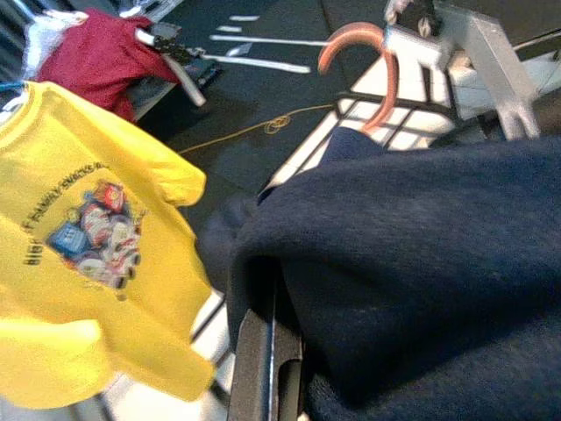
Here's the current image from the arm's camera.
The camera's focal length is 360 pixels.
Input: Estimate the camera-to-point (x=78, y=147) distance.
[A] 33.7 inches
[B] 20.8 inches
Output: [B] 20.8 inches
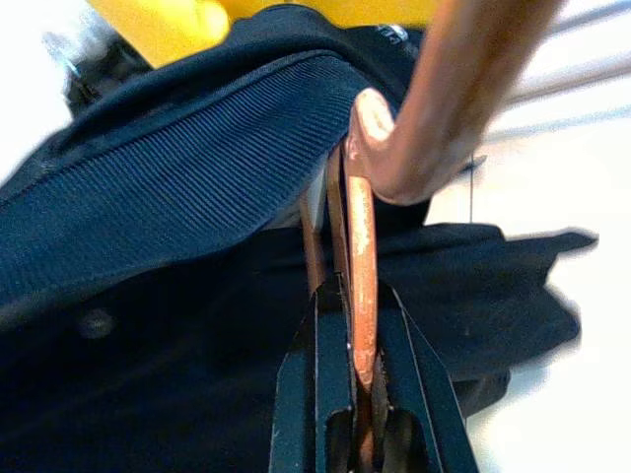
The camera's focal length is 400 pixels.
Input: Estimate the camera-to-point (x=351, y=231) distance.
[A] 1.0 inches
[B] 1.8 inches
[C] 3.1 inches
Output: [C] 3.1 inches
